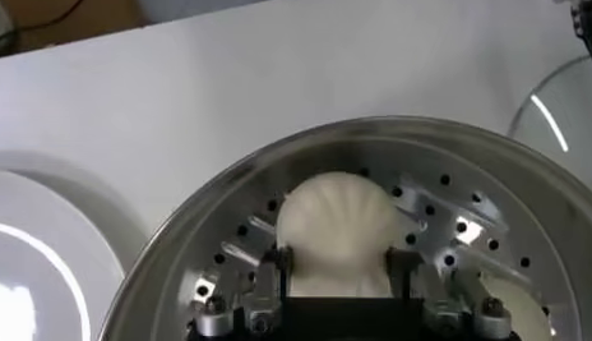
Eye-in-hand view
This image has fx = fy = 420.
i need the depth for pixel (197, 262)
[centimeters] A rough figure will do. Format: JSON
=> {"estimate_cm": 27}
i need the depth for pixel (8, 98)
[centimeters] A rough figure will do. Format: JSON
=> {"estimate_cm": 41}
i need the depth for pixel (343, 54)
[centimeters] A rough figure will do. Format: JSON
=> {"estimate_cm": 42}
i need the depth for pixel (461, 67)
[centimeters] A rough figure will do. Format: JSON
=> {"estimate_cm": 43}
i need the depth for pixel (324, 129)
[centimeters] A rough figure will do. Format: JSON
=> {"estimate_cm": 20}
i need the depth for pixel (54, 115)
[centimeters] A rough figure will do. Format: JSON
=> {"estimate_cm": 42}
